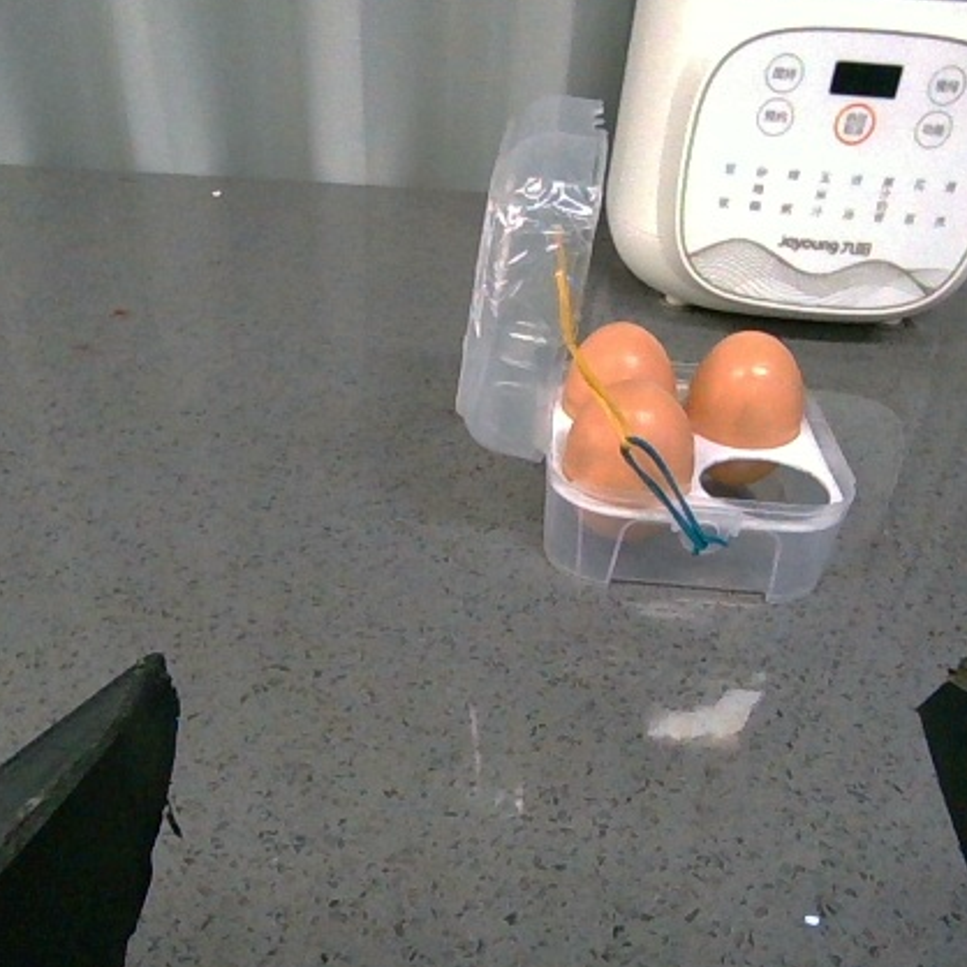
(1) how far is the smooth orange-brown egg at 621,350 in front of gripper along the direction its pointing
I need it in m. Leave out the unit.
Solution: 0.226
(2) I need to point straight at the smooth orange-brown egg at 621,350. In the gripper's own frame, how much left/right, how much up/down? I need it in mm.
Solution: right by 44, down by 47
